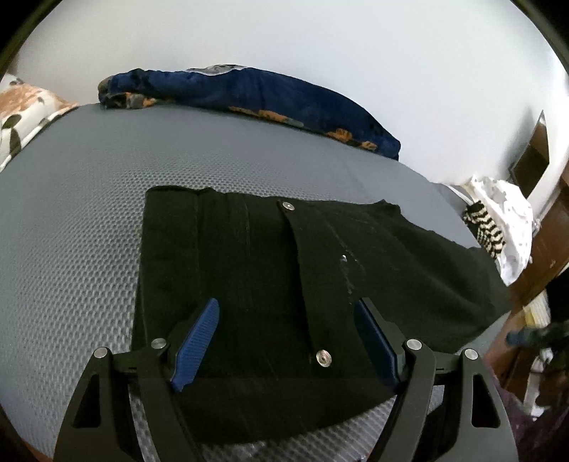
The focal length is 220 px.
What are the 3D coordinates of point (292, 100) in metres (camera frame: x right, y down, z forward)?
(0.016, -0.303, 0.406)

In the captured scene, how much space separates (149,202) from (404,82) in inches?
29.36

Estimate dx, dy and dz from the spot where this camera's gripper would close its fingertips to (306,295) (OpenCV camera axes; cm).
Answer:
(1.3, 0.0, 0.3)

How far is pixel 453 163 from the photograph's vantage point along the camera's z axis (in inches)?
29.72

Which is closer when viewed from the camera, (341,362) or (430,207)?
(341,362)

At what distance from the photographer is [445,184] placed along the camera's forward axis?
2.782ft

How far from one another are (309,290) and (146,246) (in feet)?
0.346

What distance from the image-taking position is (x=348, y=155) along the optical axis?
458mm

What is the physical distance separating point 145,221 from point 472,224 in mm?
1040

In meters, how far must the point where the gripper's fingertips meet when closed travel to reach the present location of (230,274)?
0.036

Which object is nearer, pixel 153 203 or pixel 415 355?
pixel 415 355

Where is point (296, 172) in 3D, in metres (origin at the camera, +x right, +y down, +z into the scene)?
(0.016, -0.099, 0.308)

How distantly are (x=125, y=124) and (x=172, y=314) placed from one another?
35.6 centimetres

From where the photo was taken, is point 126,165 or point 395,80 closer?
point 126,165

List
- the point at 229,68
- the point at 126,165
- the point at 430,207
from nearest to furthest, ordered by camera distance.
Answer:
1. the point at 126,165
2. the point at 229,68
3. the point at 430,207

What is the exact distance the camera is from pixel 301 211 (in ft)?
0.597

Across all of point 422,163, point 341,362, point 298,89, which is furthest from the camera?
point 422,163

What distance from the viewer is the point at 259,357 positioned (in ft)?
0.348

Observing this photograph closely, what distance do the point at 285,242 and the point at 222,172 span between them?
145 millimetres

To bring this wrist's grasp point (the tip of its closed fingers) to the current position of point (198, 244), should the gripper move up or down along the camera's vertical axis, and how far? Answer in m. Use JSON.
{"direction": "up", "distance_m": 0.032}

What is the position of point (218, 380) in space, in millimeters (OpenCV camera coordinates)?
(-35, 72, 93)

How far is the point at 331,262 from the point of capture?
0.527 ft

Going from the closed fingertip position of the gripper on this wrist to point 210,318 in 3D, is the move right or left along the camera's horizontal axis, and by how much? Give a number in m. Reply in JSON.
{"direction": "left", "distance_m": 0.035}

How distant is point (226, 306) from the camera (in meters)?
0.114

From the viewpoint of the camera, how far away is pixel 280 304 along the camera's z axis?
126 mm

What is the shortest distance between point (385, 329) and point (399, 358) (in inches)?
0.69

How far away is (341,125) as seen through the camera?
473 mm
